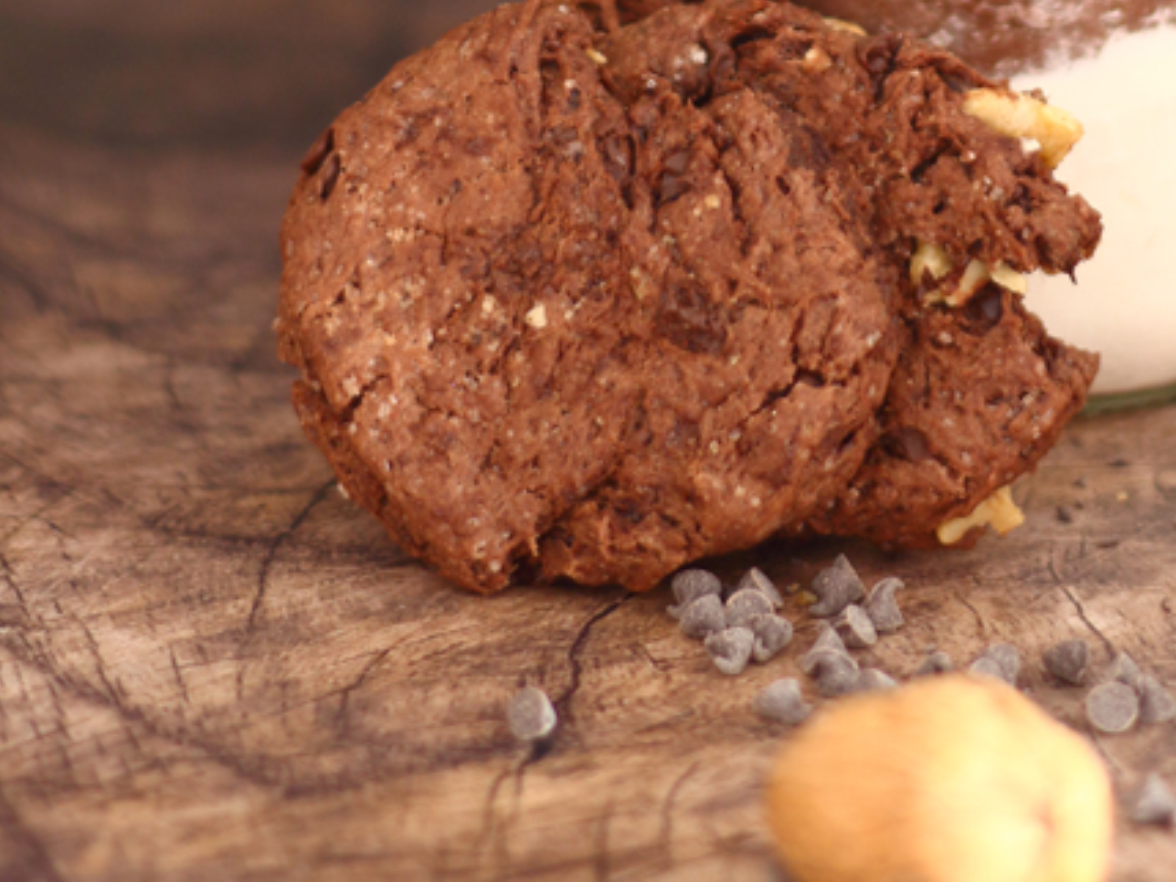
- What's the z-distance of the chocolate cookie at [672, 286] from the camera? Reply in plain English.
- It's roughly 13.5 inches from the lens.
